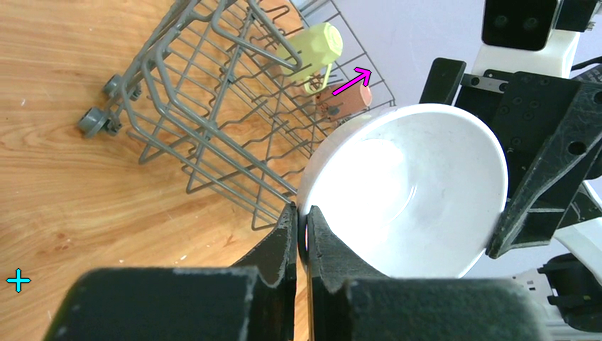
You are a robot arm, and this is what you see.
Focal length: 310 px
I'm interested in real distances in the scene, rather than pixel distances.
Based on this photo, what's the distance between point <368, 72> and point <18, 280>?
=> approximately 0.825 m
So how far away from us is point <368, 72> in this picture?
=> approximately 0.861 m
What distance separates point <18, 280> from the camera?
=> approximately 0.244 m
